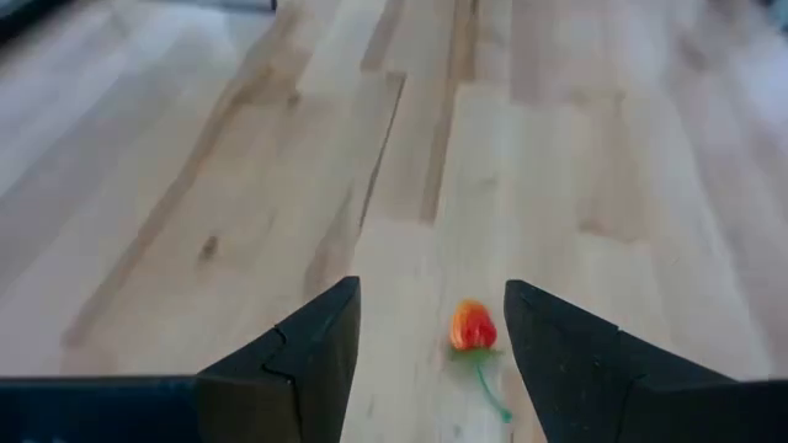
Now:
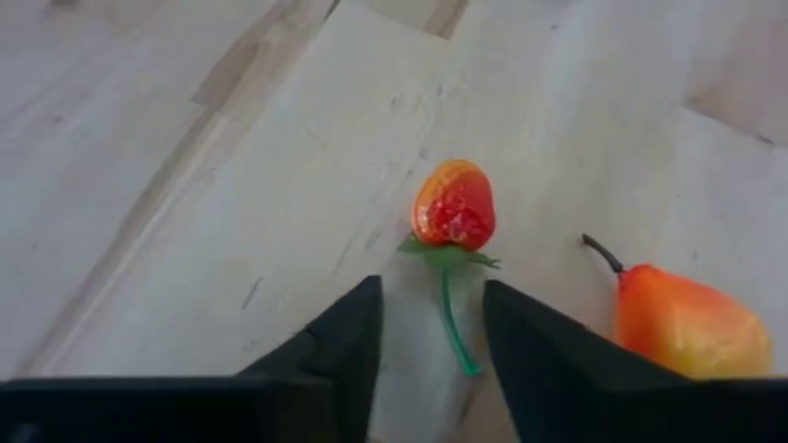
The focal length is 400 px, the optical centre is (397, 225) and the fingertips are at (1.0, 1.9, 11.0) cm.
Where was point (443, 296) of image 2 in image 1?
[481, 379]
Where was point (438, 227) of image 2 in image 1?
[468, 340]
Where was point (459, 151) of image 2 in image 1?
[463, 292]
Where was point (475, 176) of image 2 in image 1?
[478, 306]
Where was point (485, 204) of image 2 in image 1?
[488, 320]
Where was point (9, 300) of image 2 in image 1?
out of view
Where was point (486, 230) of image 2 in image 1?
[493, 334]
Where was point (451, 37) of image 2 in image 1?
[434, 222]
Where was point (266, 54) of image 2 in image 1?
[333, 259]
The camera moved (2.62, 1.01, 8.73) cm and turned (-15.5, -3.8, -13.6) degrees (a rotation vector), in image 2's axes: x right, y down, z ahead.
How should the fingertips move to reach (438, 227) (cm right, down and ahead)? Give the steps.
In image 1: (468, 340)
Lens distortion: small
Corrected for the turn = (468, 340) rotated by (15.5, 3.8, 13.6) degrees = (476, 246)
Parallax in x = 476 - 438 = 38 px
Pixels from centre = 476 - 397 = 79 px
Depth = (focal length * move right - pixels from centre * move ahead) / parallax = (400 * 2.62 - 79 * 8.73) / 38 = (1048 - 689.67) / 38 = 358.33 / 38 = 9.4 cm
Right of the camera = (x - centre x) * depth / focal length = (438 - 397) * 9.4 / 400 = 1.0 cm
Down from the camera = (y - centre y) * depth / focal length = (227 - 225) * 9.4 / 400 = 0.0 cm
Offset = (right, down, depth) - fingertips = (1.0, 0.0, 9.4) - (1.0, 1.9, 11.0) = (0.0, -1.9, -1.6) cm
Would closing now pinch that exact spot? no
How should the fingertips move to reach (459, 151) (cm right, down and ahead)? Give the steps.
In image 1: (463, 292)
Lens distortion: small
Corrected for the turn = (463, 292) rotated by (15.5, 3.8, 13.6) degrees = (485, 201)
Parallax in y = 201 - 151 = 50 px
Pixels from centre = 201 - 225 = -24 px
Depth = (focal length * move down - pixels from centre * move ahead) / parallax = (400 * 1.01 - (-24) * 8.73) / 50 = (404 - (-209.52)) / 50 = 613.52 / 50 = 12.3 cm
Right of the camera = (x - centre x) * depth / focal length = (459 - 397) * 12.3 / 400 = 1.9 cm
Down from the camera = (y - centre y) * depth / focal length = (151 - 225) * 12.3 / 400 = -2.3 cm
Offset = (right, down, depth) - fingertips = (1.9, -2.3, 12.3) - (1.0, 1.9, 11.0) = (0.9, -4.2, 1.3) cm
Would closing now pinch that exact spot? no
